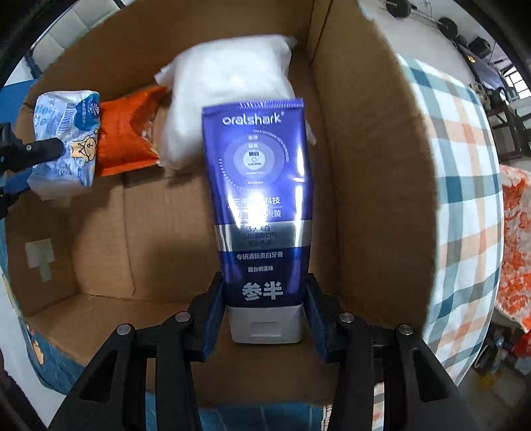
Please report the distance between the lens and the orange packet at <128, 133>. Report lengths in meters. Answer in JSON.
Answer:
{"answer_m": 0.131}
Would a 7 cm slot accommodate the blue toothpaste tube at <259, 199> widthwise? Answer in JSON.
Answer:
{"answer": true}
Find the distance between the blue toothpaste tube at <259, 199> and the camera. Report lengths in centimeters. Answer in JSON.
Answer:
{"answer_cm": 9.3}
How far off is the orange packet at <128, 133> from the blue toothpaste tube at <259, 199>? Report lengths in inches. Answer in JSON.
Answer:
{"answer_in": 5.4}
